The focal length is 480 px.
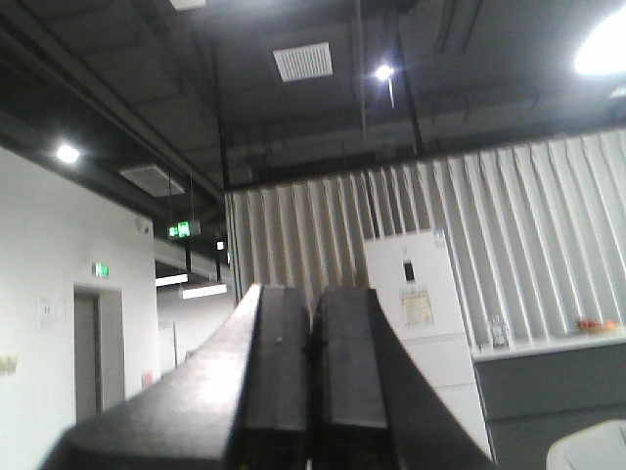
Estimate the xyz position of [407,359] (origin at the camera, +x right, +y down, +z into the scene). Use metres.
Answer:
(0.016, 0.026, 0.085)

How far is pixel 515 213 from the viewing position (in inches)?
147.24

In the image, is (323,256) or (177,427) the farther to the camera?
(323,256)

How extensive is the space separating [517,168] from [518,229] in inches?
19.08

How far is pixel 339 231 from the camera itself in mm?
3976

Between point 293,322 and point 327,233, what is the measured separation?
3.897 metres

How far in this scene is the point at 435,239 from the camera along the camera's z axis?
3.234 metres

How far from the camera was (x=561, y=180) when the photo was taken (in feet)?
12.243

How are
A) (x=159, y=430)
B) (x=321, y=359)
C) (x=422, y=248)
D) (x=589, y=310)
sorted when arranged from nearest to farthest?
(x=159, y=430)
(x=321, y=359)
(x=422, y=248)
(x=589, y=310)

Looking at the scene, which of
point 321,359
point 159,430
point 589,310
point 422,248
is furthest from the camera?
point 589,310

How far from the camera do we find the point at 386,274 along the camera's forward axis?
10.563ft

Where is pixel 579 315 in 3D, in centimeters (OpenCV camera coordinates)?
(195.0, 75.0, 355.2)

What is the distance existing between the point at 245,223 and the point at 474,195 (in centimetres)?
189.2

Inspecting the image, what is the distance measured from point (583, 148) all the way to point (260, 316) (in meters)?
4.260

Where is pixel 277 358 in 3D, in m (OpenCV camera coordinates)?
(-0.006, 0.026, 0.085)

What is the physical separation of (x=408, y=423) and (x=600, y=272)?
4.102 m

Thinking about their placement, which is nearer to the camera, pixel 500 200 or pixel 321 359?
pixel 321 359

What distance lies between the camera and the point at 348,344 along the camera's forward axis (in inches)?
3.46

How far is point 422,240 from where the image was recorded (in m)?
3.244

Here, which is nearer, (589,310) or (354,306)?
(354,306)

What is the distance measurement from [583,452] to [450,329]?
81.36 inches

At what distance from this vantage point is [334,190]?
405.5 centimetres

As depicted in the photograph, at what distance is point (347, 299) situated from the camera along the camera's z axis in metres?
0.104
